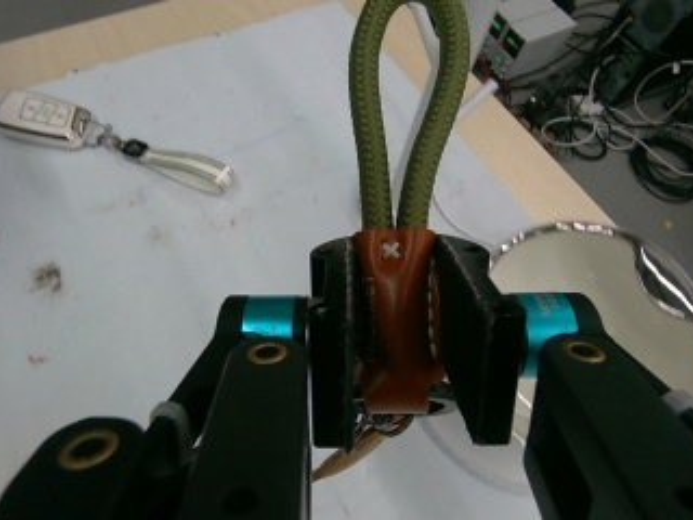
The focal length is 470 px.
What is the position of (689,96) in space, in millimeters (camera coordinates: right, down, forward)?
(992, -473, 1350)

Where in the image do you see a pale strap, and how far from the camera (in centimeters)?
(189, 167), 34.0 centimeters

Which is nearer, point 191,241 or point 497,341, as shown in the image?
point 497,341

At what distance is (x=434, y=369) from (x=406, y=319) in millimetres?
12

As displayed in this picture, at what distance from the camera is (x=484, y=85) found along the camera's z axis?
0.472 meters

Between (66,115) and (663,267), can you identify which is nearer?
(663,267)

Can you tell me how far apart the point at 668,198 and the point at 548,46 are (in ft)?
1.772

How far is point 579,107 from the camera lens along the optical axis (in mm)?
1346

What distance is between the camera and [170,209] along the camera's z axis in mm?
345

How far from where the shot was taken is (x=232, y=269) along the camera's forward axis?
32.9 centimetres

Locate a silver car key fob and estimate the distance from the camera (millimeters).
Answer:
[44, 118], 348 millimeters

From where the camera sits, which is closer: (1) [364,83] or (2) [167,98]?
(1) [364,83]

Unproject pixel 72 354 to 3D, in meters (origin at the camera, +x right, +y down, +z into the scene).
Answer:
(-0.170, 0.058, 0.290)

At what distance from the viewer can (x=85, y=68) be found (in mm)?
411

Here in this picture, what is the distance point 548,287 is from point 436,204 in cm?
11.2

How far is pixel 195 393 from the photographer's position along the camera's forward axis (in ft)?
0.238

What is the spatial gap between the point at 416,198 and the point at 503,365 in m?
0.050

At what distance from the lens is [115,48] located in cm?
42.6

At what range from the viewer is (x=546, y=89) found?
1.373 meters
